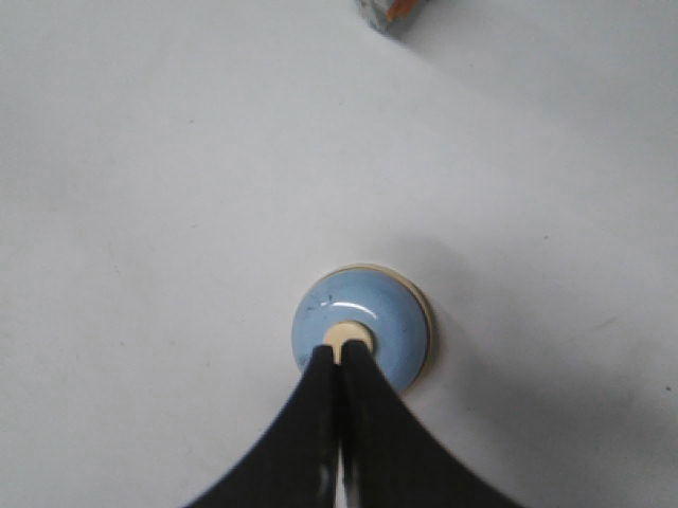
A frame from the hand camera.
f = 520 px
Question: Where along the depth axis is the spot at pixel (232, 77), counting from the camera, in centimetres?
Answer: Around 25.9cm.

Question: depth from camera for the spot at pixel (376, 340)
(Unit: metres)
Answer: Around 0.208m.

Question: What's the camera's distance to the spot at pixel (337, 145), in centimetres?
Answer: Around 25.0cm.

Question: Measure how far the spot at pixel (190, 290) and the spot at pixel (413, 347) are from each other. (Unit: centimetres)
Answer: Around 11.5cm.

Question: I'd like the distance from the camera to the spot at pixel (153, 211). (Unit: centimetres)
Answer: Around 26.4cm.

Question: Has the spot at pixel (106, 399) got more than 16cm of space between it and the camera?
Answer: Yes.

